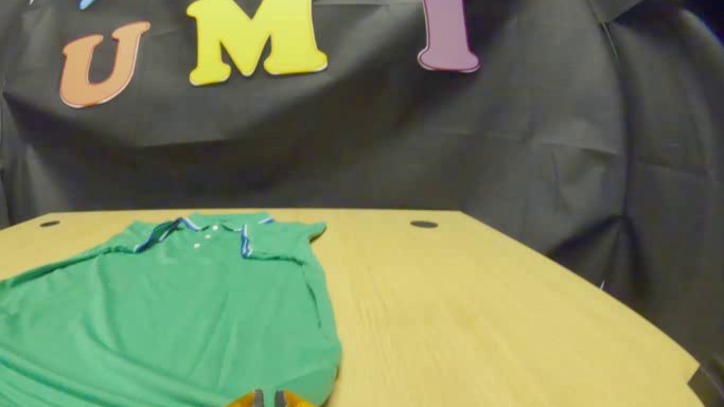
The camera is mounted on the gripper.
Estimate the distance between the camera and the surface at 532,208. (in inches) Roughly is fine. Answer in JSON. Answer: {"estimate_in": 29}
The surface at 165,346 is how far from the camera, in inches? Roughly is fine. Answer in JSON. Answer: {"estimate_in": 8}
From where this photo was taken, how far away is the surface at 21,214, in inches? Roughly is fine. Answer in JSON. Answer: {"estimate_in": 26}
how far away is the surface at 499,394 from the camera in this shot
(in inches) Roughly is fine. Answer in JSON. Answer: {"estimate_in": 8}
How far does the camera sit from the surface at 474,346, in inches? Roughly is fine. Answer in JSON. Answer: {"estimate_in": 10}
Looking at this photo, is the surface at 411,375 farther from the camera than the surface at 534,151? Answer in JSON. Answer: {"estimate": false}
